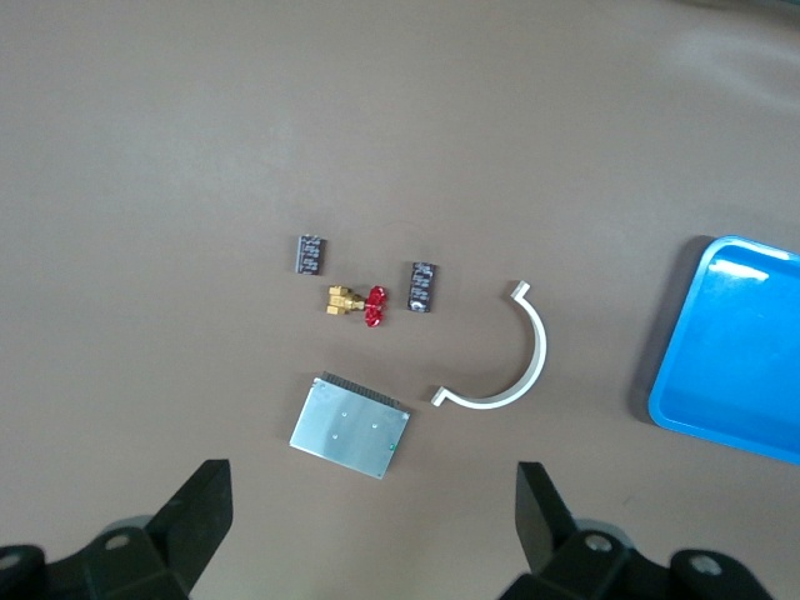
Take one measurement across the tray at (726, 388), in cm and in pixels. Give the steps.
True size ≈ 26.3 cm
Edges: (721, 443), (774, 247)
Size in pixels = √((774 − 721)² + (443 − 247)²) = 203 px
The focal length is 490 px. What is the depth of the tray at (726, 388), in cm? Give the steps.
Depth = focal length × true size / size in pixels = 490 × 26.3 / 203 = 63.5 cm
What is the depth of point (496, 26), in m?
0.59
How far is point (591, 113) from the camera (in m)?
0.61
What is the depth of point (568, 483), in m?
0.68
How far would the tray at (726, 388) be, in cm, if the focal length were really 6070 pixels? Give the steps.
Depth = focal length × true size / size in pixels = 6070 × 26.3 / 203 = 786.4 cm
